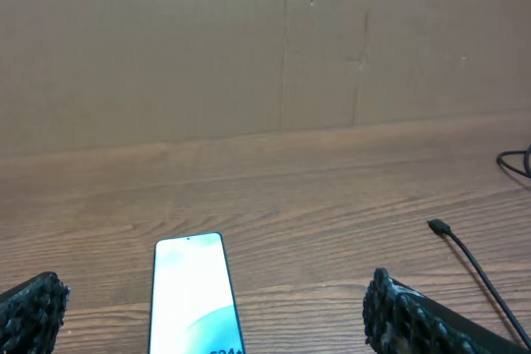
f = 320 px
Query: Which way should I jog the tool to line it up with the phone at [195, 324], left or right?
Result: Left.
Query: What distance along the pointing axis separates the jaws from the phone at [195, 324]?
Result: 4.5 inches.
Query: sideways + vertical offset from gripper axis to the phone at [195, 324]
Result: Left: 0.8 inches, down: 6.1 inches.
